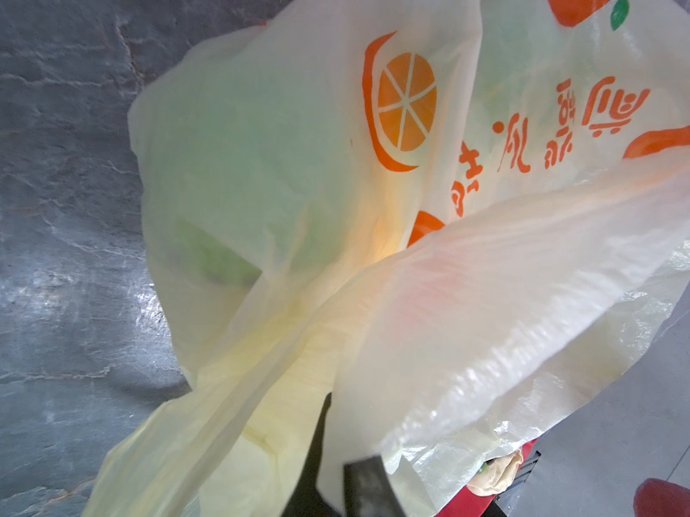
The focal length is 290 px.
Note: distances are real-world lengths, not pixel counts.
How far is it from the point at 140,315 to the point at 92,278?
0.93 inches

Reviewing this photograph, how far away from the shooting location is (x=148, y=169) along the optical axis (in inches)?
4.44

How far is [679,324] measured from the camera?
60.6cm

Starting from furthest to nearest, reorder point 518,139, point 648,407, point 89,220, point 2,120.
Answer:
point 648,407 > point 518,139 > point 89,220 > point 2,120

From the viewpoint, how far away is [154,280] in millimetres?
129

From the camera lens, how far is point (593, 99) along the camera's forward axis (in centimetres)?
17.4

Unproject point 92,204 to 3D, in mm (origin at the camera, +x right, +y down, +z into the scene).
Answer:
(-95, -19, 108)

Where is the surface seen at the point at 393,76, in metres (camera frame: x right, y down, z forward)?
(0.022, -0.078, 0.129)

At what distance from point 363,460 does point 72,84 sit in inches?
5.41

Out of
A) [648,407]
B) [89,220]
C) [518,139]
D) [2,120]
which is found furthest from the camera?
[648,407]

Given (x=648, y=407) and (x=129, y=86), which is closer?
(x=129, y=86)

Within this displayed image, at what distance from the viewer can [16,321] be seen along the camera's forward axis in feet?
0.36

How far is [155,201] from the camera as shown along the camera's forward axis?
117mm

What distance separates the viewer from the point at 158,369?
0.478 feet

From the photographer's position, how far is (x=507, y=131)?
0.16m

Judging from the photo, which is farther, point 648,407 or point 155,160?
point 648,407

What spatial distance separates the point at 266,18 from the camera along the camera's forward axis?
0.11 metres

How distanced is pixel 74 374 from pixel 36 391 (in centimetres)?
1.3

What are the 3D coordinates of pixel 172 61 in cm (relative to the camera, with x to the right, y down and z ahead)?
(-6.4, -6.8, 10.4)

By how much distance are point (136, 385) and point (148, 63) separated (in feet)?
0.44

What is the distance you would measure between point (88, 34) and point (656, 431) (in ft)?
3.23

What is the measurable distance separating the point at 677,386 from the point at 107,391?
935 mm

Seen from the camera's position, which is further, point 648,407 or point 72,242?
point 648,407
